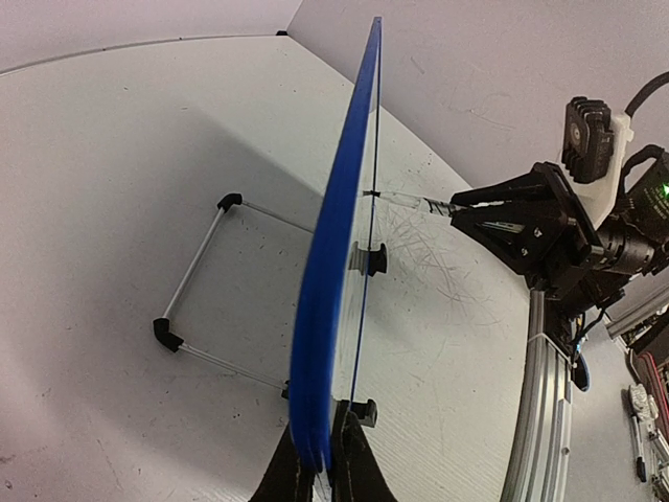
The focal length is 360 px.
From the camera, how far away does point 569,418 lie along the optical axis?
367 millimetres

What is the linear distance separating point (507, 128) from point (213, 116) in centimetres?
53.7

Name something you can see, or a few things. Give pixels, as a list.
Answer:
- wire stand [195, 261]

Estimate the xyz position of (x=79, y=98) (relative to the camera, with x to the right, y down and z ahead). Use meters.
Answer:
(-0.270, -0.159, 0.303)

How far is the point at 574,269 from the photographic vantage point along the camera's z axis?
8.21 inches

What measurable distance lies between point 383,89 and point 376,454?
0.674 metres

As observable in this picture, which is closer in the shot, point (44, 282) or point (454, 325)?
point (44, 282)

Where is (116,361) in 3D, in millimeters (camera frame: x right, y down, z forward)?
(-135, 76, 195)

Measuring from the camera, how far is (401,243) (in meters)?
0.424

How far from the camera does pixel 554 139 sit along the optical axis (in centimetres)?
56.6

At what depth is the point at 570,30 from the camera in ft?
1.495

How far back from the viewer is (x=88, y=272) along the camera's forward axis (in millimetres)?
217

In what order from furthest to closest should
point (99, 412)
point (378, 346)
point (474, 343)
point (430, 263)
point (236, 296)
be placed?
point (430, 263) → point (474, 343) → point (378, 346) → point (236, 296) → point (99, 412)

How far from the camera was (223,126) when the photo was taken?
0.392 meters

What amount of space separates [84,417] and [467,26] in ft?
2.528

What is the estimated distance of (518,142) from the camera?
0.607 metres

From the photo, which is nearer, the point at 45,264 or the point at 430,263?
the point at 45,264

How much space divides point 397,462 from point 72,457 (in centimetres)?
23.5
